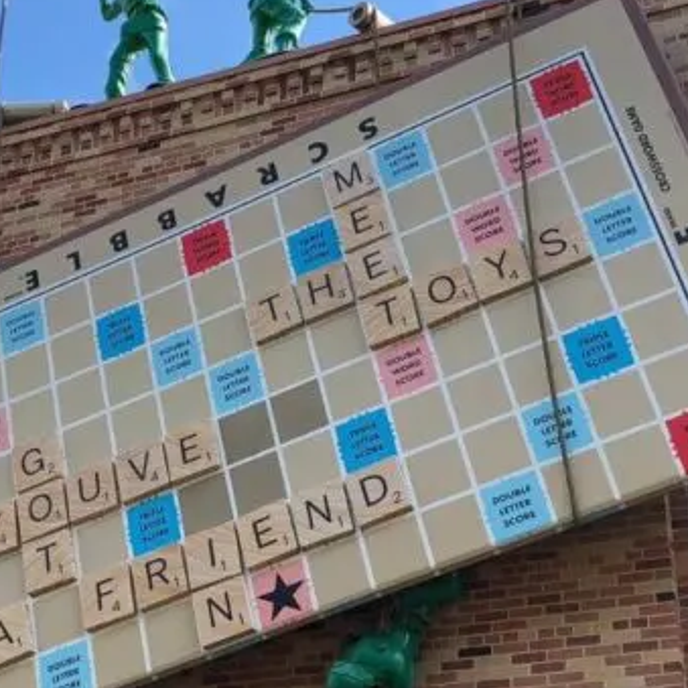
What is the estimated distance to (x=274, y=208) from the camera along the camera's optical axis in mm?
9337

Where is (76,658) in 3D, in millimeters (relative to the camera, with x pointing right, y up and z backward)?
(-1505, -1768, -8393)

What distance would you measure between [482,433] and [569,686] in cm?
139

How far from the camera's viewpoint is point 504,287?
842cm

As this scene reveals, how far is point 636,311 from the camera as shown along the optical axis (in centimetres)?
806

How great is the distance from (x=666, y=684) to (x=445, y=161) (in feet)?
10.6

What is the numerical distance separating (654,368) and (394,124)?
234 centimetres

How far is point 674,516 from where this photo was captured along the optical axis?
8347mm

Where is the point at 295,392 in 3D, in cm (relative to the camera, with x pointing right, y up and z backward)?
(-28, -28, -869)

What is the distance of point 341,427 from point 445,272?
105 cm

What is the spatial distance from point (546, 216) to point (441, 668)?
2543mm

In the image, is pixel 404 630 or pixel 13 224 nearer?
pixel 404 630

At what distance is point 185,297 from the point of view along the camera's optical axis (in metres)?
9.29

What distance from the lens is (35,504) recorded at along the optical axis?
29.4 feet

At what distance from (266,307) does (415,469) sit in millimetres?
1507

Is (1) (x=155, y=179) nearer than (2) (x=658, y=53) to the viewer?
No

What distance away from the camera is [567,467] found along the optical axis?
306 inches

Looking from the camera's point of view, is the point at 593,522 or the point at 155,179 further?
the point at 155,179

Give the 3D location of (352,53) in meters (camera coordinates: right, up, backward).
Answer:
(0.05, 1.98, -10.56)

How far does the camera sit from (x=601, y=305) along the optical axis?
816 centimetres

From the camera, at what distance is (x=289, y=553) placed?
8.18 meters
